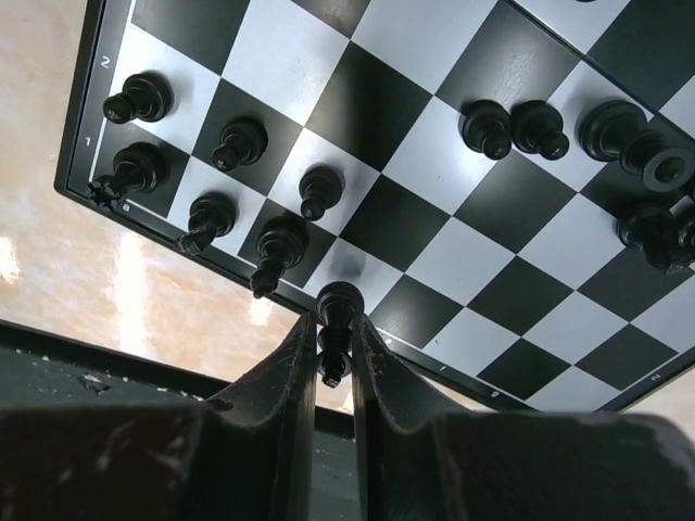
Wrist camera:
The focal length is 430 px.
Scanning the photo from its left edge to its right, does the centre come after or before the black pawn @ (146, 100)?
=> after
Which border of the frame, left or right, lies nearest the black pawn?
=> left
